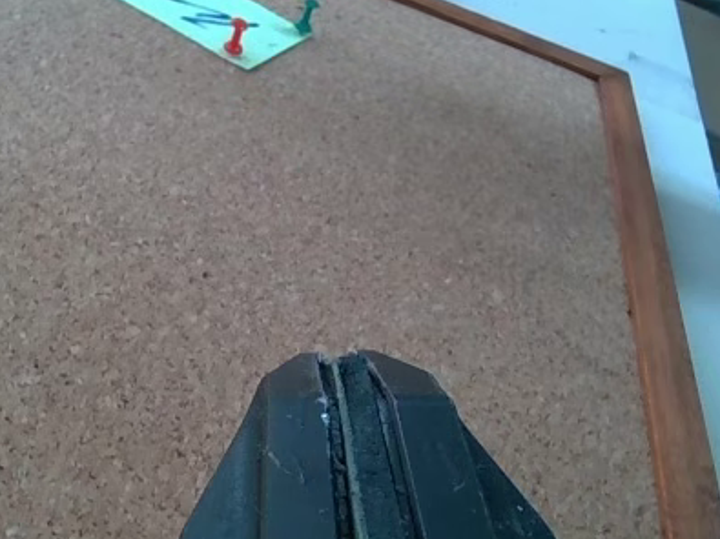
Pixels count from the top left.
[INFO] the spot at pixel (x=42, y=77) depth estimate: 233 mm
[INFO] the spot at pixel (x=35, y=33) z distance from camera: 250 mm
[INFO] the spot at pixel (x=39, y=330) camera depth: 163 mm
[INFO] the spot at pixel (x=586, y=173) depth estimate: 312 mm
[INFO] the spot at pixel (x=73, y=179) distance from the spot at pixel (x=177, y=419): 86 mm
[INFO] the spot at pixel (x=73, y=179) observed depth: 204 mm
